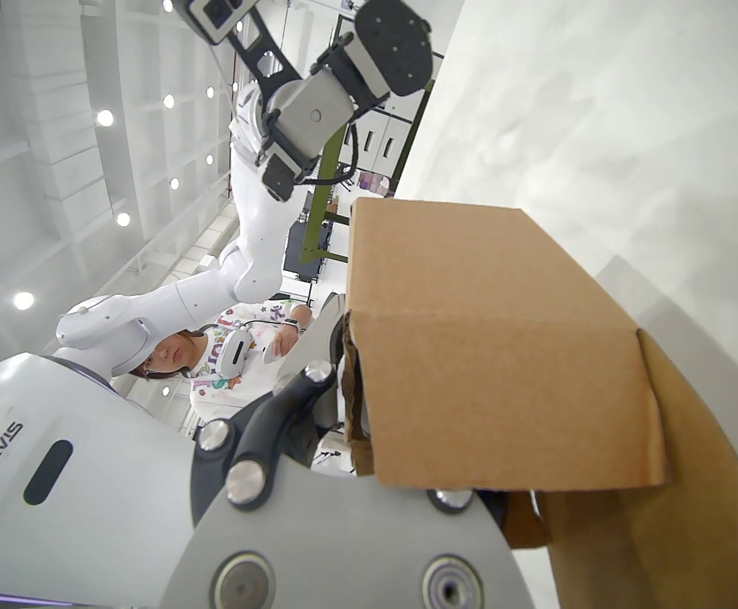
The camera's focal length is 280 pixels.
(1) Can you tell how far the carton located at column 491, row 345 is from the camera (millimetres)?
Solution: About 67 millimetres.
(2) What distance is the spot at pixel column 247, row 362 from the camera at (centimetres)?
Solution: About 87.0 centimetres.
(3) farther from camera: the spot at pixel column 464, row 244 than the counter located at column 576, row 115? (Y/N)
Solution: N.
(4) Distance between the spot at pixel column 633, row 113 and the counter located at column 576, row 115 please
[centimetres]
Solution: About 4.4 centimetres.
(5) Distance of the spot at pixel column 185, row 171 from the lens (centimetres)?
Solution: About 512.0 centimetres.
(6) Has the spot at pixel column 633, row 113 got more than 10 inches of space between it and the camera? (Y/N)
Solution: N.
